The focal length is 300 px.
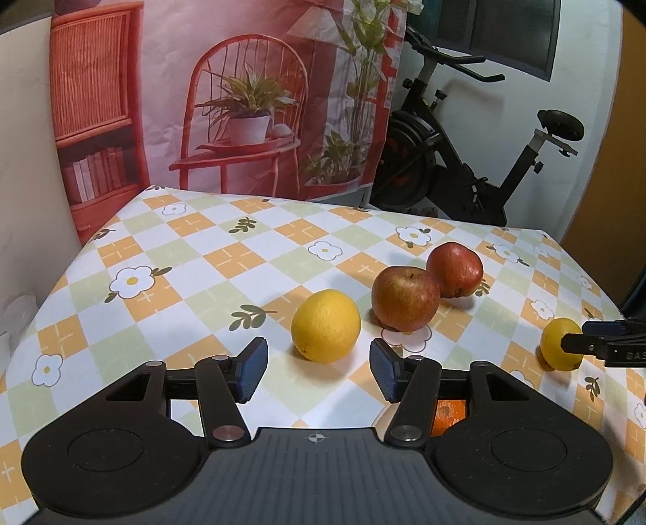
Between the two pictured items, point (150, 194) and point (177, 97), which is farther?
point (177, 97)

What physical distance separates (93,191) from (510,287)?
84.2cm

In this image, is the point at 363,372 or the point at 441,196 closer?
the point at 363,372

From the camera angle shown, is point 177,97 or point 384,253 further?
point 177,97

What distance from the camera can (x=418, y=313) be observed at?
0.847 feet

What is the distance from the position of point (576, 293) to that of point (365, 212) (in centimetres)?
41.7

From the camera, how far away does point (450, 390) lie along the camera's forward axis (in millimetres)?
94

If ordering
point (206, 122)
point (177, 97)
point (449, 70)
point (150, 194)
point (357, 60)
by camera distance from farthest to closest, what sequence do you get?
point (449, 70) → point (357, 60) → point (206, 122) → point (177, 97) → point (150, 194)

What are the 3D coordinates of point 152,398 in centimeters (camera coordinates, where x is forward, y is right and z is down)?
(6.9, -4.6, 3.5)

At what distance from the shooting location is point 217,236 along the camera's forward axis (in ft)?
1.262

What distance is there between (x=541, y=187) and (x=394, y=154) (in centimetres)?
76.7

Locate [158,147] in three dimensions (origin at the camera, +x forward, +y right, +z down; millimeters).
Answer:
(621, -390, -308)

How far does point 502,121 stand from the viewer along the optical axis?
3.735 feet

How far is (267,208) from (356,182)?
92.3 cm

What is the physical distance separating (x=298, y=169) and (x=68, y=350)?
0.940 m

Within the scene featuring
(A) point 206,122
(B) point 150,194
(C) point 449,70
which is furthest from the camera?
(C) point 449,70

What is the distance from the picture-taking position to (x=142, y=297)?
10.99 inches

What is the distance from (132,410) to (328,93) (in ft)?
3.554

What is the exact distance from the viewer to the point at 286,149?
93.5 centimetres

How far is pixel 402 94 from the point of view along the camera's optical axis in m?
1.234

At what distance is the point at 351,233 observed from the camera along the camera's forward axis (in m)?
0.431

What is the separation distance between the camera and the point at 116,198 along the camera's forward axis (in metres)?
0.595

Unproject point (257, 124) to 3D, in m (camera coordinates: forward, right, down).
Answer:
(0.801, -0.176, -0.434)
